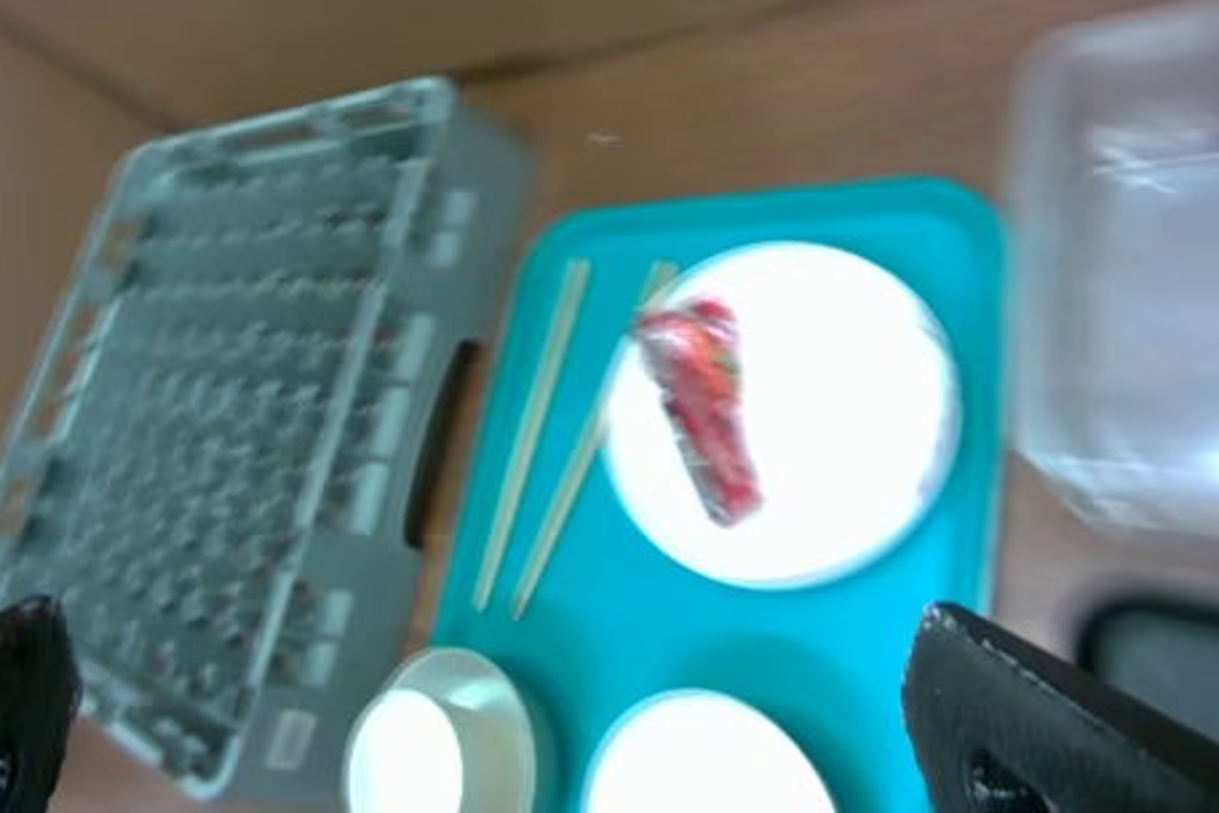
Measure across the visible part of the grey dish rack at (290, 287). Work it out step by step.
Physical span ≈ 48.9 cm
Edges: (124, 745), (380, 90)
Span in pixels = √((380 − 124)² + (745 − 90)²) = 703 px
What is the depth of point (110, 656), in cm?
73.3
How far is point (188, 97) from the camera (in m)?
0.942
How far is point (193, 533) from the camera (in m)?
0.730
